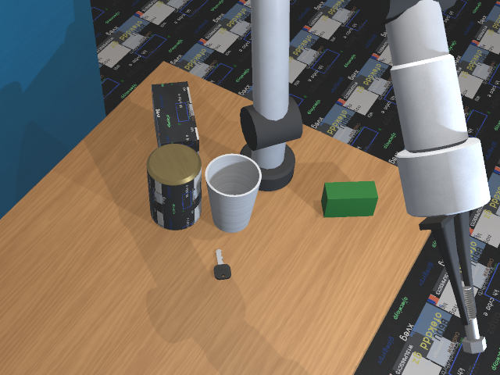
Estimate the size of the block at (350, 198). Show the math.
Physical size: about 8.1 cm
Edges: (321, 200), (377, 198)
Size in the image = sqrt((377 - 321)^2 + (200 - 198)^2) = 56 px
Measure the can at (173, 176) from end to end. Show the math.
Physical size: about 12.5 cm
Edges: (173, 144), (173, 230)
Size in the image = 230 - 144 = 86 px
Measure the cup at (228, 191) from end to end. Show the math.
Physical size: about 10.8 cm
Edges: (218, 227), (239, 155)
Size in the image = sqrt((239 - 218)^2 + (227 - 155)^2) = 75 px
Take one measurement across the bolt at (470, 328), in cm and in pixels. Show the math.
Physical size: about 6.1 cm
Edges: (464, 287), (475, 352)
Size in the image = sqrt((475 - 464)^2 + (352 - 287)^2) = 66 px
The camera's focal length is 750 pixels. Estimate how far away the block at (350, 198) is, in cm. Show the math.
Depth = focal length * physical size / size in the image = 750 * 8.1 / 56 = 108.5 cm
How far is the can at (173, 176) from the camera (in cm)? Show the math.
Depth = focal length * physical size / size in the image = 750 * 12.5 / 86 = 109.0 cm
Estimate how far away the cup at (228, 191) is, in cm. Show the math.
Depth = focal length * physical size / size in the image = 750 * 10.8 / 75 = 108.0 cm
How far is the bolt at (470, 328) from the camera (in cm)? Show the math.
Depth = focal length * physical size / size in the image = 750 * 6.1 / 66 = 69.3 cm
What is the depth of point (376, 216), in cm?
111.2
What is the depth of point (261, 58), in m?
0.981
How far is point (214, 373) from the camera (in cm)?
94.2
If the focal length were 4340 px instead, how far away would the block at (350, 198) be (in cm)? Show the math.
Depth = focal length * physical size / size in the image = 4340 * 8.1 / 56 = 627.8 cm
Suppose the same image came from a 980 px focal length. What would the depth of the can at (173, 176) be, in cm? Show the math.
Depth = focal length * physical size / size in the image = 980 * 12.5 / 86 = 142.4 cm
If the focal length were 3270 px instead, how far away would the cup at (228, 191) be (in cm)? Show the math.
Depth = focal length * physical size / size in the image = 3270 * 10.8 / 75 = 470.9 cm
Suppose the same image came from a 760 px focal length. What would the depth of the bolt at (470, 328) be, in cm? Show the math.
Depth = focal length * physical size / size in the image = 760 * 6.1 / 66 = 70.2 cm
